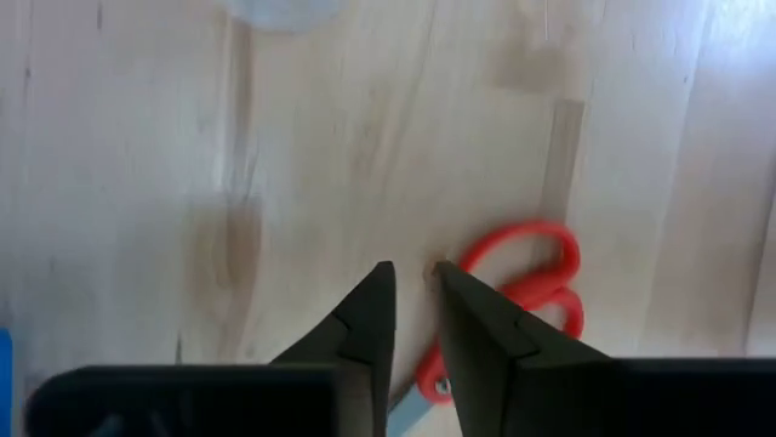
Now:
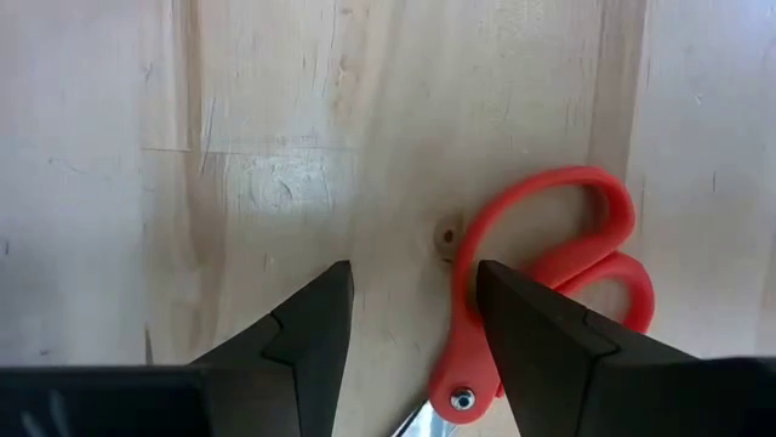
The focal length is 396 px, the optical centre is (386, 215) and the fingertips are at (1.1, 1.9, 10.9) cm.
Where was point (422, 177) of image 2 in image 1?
[419, 224]
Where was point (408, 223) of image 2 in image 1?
[407, 258]
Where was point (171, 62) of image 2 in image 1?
[224, 116]
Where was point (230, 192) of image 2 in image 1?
[265, 225]
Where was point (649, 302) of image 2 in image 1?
[580, 326]
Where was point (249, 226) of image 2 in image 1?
[278, 254]
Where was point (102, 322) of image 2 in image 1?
[139, 329]
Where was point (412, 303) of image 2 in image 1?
[411, 318]
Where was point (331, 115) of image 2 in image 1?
[353, 170]
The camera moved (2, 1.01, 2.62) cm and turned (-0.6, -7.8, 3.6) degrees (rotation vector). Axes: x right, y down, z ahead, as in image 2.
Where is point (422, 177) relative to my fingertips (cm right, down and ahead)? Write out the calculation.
In image 1: (419, 224)
Lens distortion: small
With the camera's turn undone = (419, 224) rotated by (0.6, 7.8, -3.6) degrees = (475, 216)
Parallax in x = 475 − 422 = 53 px
Pixels from centre = 475 − 386 = 89 px
Depth = (focal length × move right − pixels from centre × move ahead) ÷ parallax = (396 × 2 − 89 × 2.62) ÷ 53 = (792 − 233.18) ÷ 53 = 558.82 ÷ 53 = 10.5 cm
Right of the camera = (x − centre x) × depth ÷ focal length = (422 − 386) × 10.5 ÷ 396 = 1.0 cm
Down from the camera = (y − centre y) × depth ÷ focal length = (177 − 215) × 10.5 ÷ 396 = -1.0 cm
Offset = (right, down, depth) − fingertips = (1.0, -1.0, 10.5) − (1.1, 1.9, 10.9) = (-0.1, -2.9, -0.4) cm
Between the fingers? no
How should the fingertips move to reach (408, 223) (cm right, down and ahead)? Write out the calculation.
In image 1: (407, 258)
Lens distortion: small
With the camera's turn undone = (407, 258) rotated by (0.6, 7.8, -3.6) degrees = (464, 251)
Parallax in x = 464 − 408 = 56 px
Pixels from centre = 464 − 386 = 78 px
Depth = (focal length × move right − pixels from centre × move ahead) ÷ parallax = (396 × 2 − 78 × 2.62) ÷ 56 = (792 − 204.36) ÷ 56 = 587.64 ÷ 56 = 10.5 cm
Right of the camera = (x − centre x) × depth ÷ focal length = (408 − 386) × 10.5 ÷ 396 = 0.6 cm
Down from the camera = (y − centre y) × depth ÷ focal length = (223 − 215) × 10.5 ÷ 396 = 0.2 cm
Offset = (right, down, depth) − fingertips = (0.6, 0.2, 10.5) − (1.1, 1.9, 10.9) = (-0.5, -1.7, -0.4) cm
Between the fingers? maybe
